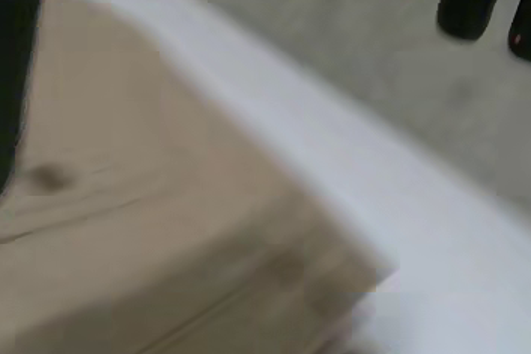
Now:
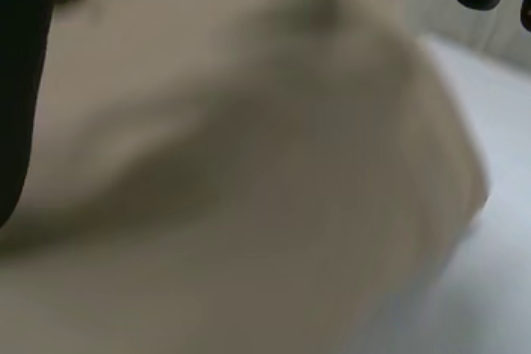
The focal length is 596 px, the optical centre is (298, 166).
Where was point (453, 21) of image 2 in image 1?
[252, 12]
